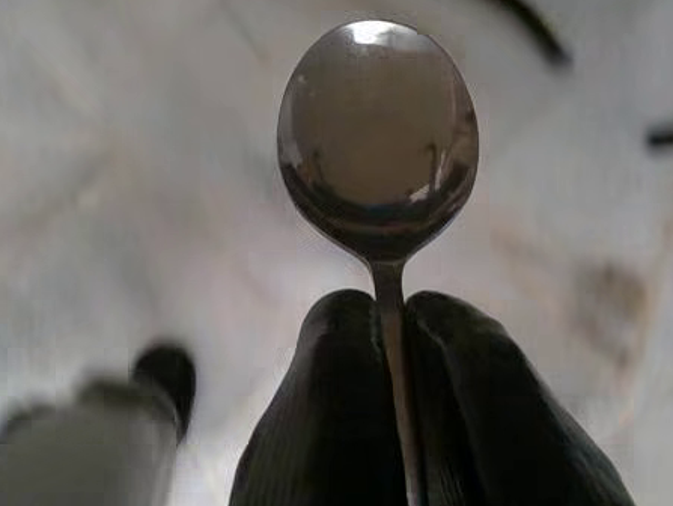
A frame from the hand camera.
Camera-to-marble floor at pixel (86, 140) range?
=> 0.640 meters.
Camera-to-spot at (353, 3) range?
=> 0.712 meters.
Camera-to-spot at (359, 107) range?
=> 0.112 meters.
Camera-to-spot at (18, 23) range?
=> 0.641 meters.
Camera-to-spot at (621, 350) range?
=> 0.720 meters.
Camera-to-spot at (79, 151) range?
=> 0.638 meters.
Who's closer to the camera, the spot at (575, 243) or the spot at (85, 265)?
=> The spot at (85, 265).
